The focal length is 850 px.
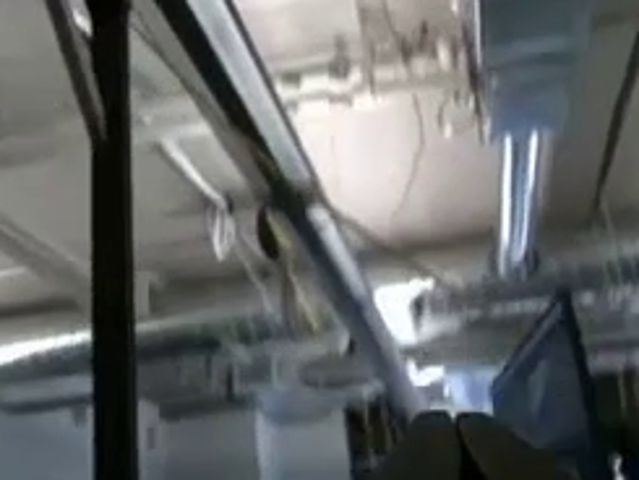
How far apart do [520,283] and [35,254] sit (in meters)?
2.26

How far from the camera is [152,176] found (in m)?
3.66

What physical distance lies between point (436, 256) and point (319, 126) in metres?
1.12

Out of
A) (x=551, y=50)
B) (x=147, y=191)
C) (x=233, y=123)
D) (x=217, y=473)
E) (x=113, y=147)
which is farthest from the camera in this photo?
(x=217, y=473)

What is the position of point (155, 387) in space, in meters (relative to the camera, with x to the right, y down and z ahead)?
(-0.954, 0.872, 4.983)

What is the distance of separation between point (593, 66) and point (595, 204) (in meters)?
1.01

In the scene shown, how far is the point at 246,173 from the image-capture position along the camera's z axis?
2490 mm

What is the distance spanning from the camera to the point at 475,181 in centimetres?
372.5

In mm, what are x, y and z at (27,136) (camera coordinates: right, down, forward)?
(-1065, -372, 3213)

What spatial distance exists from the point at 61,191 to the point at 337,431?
91.09 inches

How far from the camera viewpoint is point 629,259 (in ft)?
12.78

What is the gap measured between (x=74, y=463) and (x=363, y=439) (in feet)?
5.53

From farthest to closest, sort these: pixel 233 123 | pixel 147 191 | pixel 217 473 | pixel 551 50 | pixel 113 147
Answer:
pixel 217 473
pixel 147 191
pixel 551 50
pixel 233 123
pixel 113 147

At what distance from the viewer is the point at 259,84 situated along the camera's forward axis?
2.14 metres

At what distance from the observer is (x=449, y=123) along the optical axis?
132.79 inches

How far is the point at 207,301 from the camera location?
4.50 m

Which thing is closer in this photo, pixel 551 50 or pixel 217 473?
pixel 551 50

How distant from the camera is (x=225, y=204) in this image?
3.87 metres

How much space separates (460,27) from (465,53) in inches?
3.56

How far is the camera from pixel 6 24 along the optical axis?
277.3cm

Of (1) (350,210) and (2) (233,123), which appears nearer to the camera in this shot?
(2) (233,123)

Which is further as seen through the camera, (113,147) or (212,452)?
(212,452)

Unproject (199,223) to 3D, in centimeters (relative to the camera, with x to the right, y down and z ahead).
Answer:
(-54.8, -7.2, 398.9)
